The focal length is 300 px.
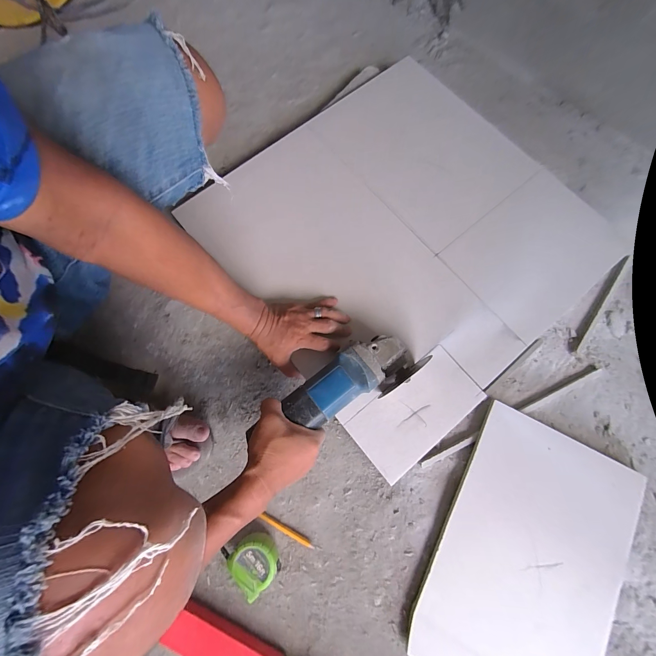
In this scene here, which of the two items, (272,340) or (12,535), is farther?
(272,340)

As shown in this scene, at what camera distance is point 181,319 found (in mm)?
536

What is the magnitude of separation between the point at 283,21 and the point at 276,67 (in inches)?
5.16

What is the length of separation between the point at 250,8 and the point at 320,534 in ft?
3.526

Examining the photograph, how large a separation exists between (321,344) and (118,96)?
1.132 ft

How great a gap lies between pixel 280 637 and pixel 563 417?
21.38 inches

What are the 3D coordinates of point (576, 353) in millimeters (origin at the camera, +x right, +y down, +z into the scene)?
(433, 45, 522)

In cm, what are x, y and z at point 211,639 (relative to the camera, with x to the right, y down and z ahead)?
(-15.6, 41.6, 40.0)

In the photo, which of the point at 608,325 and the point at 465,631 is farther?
the point at 608,325

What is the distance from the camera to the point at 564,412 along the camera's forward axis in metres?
0.497

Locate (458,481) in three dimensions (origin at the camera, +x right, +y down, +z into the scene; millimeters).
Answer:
(205, 240, 469)

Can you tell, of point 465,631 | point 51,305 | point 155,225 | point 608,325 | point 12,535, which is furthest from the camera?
point 608,325

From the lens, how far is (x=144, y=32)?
27.0 centimetres

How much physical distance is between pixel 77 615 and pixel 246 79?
2.915ft

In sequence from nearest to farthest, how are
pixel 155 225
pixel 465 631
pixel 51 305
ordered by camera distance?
pixel 51 305, pixel 155 225, pixel 465 631

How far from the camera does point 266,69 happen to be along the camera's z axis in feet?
2.236

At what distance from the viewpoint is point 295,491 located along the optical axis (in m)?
0.469

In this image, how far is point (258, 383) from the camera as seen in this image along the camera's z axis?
0.513 metres

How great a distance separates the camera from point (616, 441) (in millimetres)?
485

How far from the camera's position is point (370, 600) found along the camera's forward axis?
0.431m

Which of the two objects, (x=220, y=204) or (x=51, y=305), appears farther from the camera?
(x=220, y=204)

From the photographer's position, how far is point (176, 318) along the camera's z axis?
53.6 cm

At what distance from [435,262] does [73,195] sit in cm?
48.2
